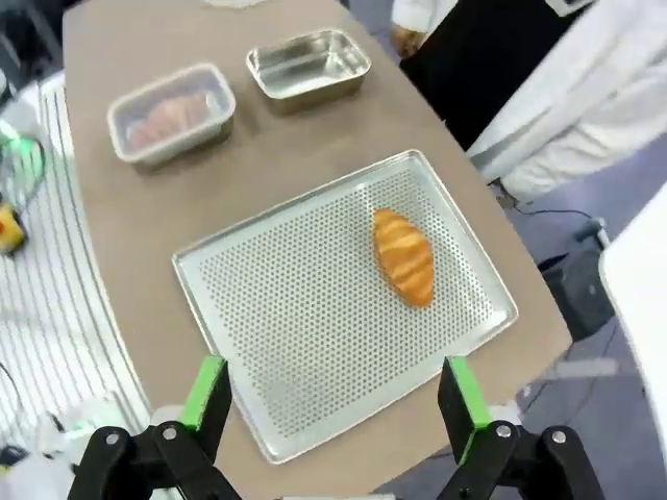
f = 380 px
farther from camera: the empty steel container at (310, 65) or the airtight container at (172, 147)?
the empty steel container
What is the length of the golden croissant-shaped bread at its widest or tallest, whichever is longer, in cm?
11.7 centimetres
Tell me how wide the golden croissant-shaped bread is. In cm, please.
7.6 centimetres
